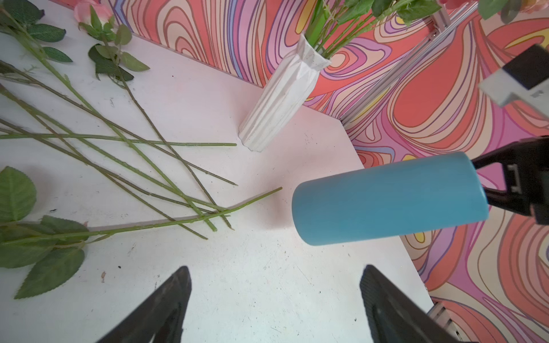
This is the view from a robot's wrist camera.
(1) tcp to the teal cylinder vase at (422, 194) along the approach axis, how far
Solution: 0.112 meters.
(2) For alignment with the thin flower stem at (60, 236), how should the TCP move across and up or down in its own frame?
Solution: 0.228 meters left, then 0.064 meters down.
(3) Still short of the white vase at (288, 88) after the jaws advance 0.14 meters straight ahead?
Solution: Yes.
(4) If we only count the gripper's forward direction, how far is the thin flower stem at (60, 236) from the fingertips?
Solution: 0.089 meters.
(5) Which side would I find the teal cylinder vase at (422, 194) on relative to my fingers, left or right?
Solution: Right.
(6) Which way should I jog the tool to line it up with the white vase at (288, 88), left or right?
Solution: Right.
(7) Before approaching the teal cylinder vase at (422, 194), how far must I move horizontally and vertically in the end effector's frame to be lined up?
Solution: 0.160 meters right, then 0.030 meters down.
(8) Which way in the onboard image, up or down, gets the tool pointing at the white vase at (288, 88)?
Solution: Up.
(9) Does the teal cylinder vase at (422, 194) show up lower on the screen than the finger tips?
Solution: No.
